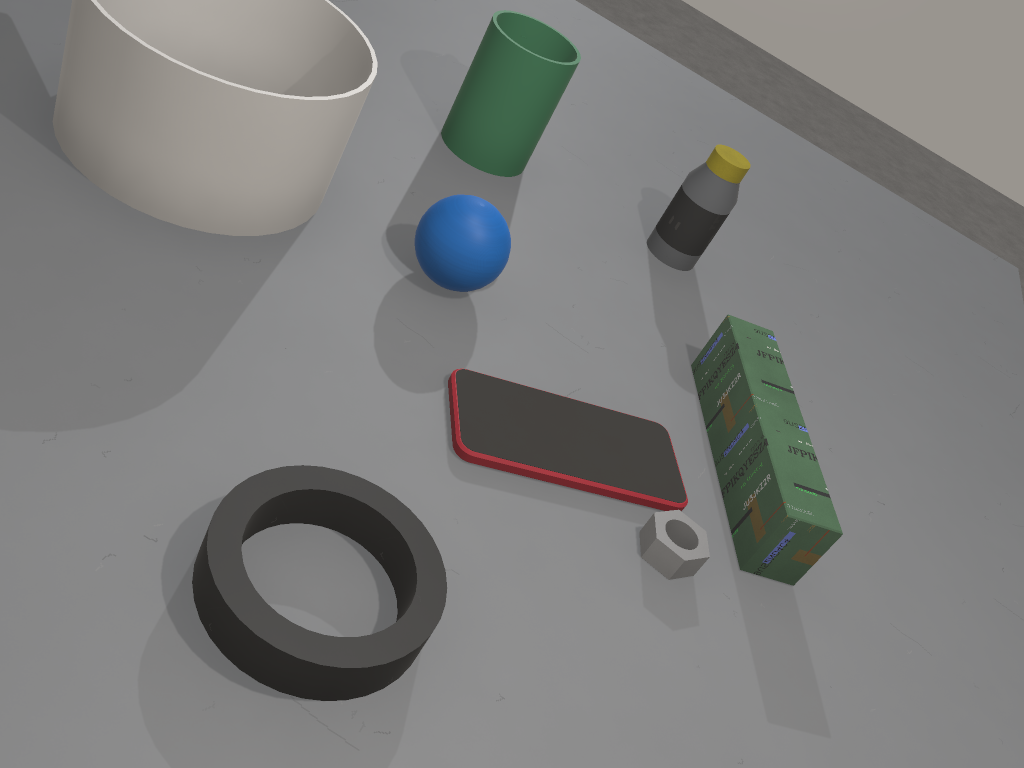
Could you estimate how far the bottle near (698,209) is from the camera, in m?
Answer: approx. 0.797 meters
How far does the nut near (674,544) lie from the point of view of this shot, in m?
Answer: approx. 0.561 meters
Camera distance of the phone near (563,441), in m?
Answer: approx. 0.599 meters
Point (454,445) — depth, in m?
Answer: approx. 0.565 meters
Tell me how far into the scene point (677,499) sits, measured from the camera. Report lengths in m.
Answer: approx. 0.605 meters
In three-dimensional space, how far apart are the phone near (563,441) and the nut near (674,544), in m?
Answer: approx. 0.085 meters
How far is point (138,3) beyond point (236,694) as seen from the camera, in m?
Answer: approx. 0.249 meters
